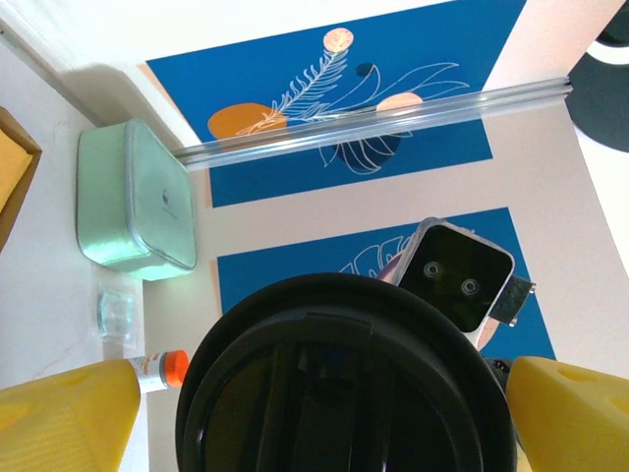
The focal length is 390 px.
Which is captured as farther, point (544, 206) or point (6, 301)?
point (544, 206)

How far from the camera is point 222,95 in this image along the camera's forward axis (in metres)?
0.708

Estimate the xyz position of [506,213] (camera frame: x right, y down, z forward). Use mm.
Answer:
(390, -44, 783)

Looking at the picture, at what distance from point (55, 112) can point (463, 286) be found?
0.622 metres

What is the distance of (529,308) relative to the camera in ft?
2.399

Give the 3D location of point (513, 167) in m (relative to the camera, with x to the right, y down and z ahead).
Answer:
(0.418, -0.143, 0.808)

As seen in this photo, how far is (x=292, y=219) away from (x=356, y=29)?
1.239ft

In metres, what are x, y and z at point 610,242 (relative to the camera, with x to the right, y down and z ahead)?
(0.584, 0.014, 0.755)

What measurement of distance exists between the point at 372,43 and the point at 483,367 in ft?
2.174

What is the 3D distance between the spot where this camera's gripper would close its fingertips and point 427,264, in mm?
96

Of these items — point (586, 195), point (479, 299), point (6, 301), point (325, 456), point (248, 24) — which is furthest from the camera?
point (586, 195)

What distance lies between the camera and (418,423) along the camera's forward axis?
0.280ft

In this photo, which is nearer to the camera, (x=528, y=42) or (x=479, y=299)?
(x=479, y=299)

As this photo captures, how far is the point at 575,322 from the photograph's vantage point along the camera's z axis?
71.8 centimetres

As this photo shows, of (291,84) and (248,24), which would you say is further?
(291,84)

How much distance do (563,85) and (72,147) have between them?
95.2 cm

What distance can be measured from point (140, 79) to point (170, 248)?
0.937ft

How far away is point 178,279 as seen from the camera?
2.576ft

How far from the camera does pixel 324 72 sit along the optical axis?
69.3cm

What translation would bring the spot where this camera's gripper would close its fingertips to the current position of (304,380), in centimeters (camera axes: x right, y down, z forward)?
(-0.4, -0.3, -0.8)

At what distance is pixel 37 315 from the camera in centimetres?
46.0

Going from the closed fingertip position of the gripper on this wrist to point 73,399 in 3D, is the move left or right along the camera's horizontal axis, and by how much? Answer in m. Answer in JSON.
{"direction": "left", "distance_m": 0.047}

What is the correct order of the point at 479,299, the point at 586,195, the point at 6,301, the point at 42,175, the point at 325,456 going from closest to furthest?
the point at 325,456, the point at 479,299, the point at 6,301, the point at 42,175, the point at 586,195

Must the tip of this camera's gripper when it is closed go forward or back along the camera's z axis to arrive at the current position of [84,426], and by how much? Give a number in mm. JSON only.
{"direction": "back", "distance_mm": 19}

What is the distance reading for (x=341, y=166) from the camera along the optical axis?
842 millimetres

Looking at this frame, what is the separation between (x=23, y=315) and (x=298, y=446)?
490mm

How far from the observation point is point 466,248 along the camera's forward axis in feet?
0.561
